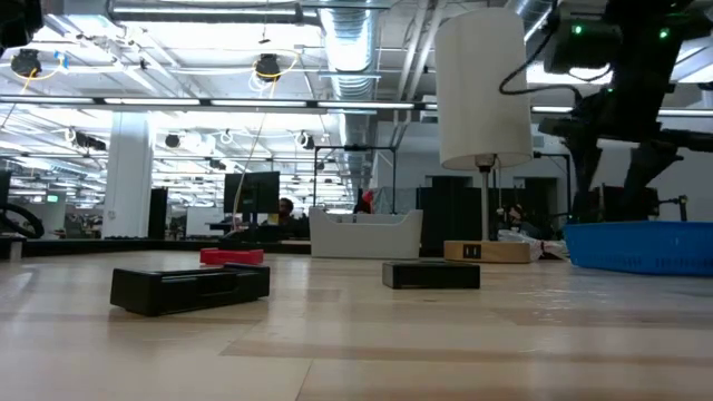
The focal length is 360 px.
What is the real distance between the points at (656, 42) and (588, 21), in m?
0.071
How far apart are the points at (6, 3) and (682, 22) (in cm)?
83.2
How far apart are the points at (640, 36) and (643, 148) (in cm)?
13.8
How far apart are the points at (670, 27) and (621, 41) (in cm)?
4.6
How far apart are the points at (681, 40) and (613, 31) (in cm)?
6.9
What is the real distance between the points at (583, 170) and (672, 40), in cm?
15.8
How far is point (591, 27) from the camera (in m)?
0.402
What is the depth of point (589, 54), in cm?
40.9
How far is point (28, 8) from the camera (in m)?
0.508
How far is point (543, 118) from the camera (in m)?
0.459
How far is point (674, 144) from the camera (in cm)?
43.0
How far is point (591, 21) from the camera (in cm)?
40.5
